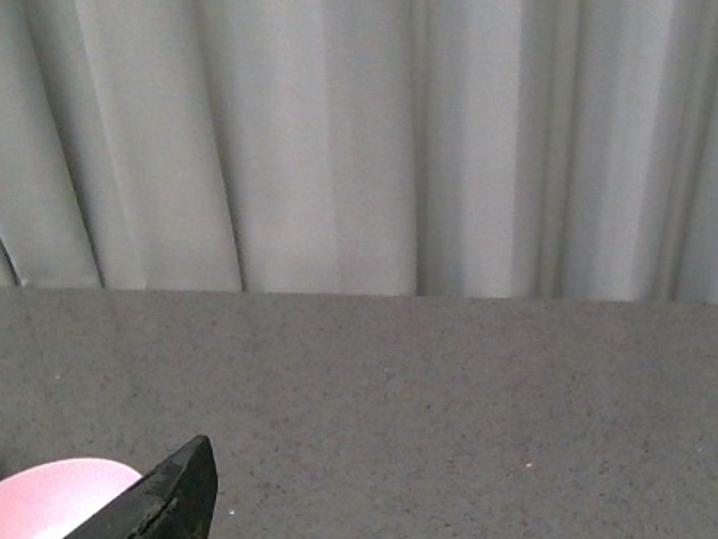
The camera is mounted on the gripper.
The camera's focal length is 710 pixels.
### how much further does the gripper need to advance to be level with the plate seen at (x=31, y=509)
About 22.9 centimeters along the axis.

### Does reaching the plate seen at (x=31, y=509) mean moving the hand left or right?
Pretty sure it's left.

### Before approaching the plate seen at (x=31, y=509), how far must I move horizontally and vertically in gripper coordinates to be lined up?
The gripper should go 25.5 centimeters left and 25.9 centimeters down.

